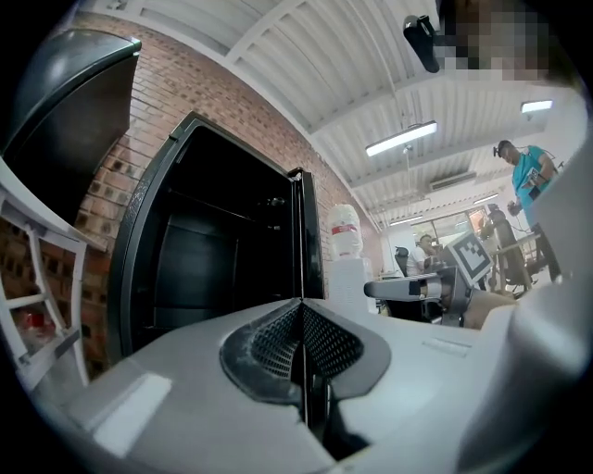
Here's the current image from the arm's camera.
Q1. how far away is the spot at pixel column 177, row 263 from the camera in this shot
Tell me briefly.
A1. Depth: 14.7 inches.

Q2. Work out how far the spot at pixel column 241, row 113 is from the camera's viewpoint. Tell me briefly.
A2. 33.1 inches.

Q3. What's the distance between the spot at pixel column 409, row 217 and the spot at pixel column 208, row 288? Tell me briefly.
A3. It comes to 243.6 inches.

